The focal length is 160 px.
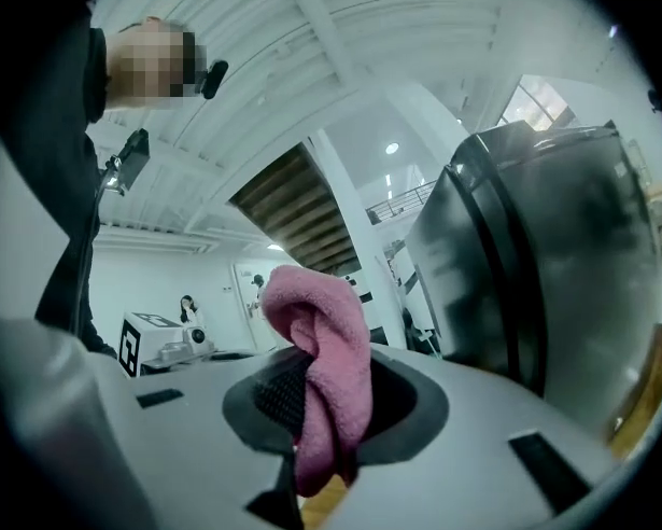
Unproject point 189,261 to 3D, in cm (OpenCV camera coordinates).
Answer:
(-253.1, -7.1, 240.4)

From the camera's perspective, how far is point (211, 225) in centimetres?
234.0

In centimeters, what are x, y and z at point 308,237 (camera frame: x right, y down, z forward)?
(-39.0, -47.4, 276.8)

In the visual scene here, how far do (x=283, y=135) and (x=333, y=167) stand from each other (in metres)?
0.64

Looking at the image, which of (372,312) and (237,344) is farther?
(237,344)

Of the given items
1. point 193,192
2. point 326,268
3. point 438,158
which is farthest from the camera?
point 326,268

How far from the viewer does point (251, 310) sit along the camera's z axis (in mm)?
3292

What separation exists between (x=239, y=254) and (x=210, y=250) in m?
0.84

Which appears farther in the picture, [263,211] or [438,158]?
[263,211]

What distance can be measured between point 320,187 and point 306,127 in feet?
2.96

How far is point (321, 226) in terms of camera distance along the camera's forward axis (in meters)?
2.68

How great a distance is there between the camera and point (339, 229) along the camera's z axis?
109.70 inches

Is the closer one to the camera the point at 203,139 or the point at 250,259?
the point at 203,139

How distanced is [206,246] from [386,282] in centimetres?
303.7

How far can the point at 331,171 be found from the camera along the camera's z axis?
53.46 inches

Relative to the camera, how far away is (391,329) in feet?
3.76

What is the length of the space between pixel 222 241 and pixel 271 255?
183.1 cm

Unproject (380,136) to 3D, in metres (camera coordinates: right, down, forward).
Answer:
(1.521, -4.007, 4.174)

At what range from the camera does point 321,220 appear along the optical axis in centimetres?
265.2

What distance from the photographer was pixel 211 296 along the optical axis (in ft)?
8.49

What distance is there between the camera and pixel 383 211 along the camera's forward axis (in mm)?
6920

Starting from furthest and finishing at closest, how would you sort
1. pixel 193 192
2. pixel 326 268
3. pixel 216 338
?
pixel 326 268, pixel 216 338, pixel 193 192

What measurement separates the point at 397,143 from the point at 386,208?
9.083 feet
